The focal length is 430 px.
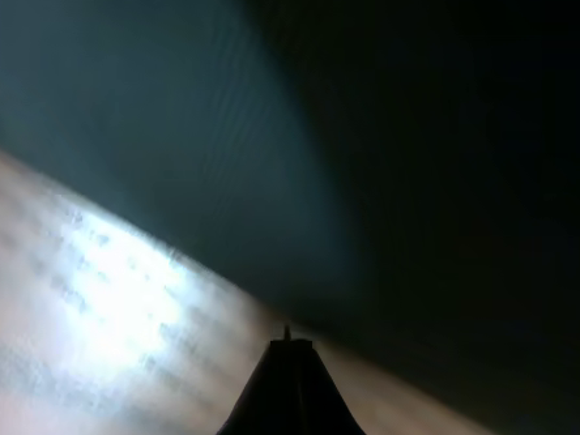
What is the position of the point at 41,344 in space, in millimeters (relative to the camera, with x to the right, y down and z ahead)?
(-67, 34, 113)

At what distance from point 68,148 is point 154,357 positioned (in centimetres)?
5.8

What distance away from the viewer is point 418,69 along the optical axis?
0.309 feet

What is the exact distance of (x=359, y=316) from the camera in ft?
0.362

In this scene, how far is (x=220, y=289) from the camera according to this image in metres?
0.108

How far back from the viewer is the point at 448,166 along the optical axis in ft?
0.327

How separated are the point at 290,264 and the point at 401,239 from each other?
0.028 meters

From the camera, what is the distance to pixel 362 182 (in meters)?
0.101

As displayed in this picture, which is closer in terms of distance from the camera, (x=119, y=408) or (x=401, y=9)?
(x=401, y=9)

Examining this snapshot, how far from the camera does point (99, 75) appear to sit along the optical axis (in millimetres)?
94

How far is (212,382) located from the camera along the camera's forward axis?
0.380ft

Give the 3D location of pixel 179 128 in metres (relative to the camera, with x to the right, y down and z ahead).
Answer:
(-0.025, -0.020, 0.097)

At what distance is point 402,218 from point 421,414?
2.28 inches

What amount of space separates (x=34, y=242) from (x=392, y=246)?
8.9cm

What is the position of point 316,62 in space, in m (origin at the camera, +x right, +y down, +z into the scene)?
(0.006, -0.034, 0.093)

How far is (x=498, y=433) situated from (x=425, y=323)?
4.3 centimetres

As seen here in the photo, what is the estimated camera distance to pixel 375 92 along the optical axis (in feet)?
0.312

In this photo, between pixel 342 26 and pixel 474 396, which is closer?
pixel 342 26

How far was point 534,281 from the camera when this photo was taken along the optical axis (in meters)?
0.107
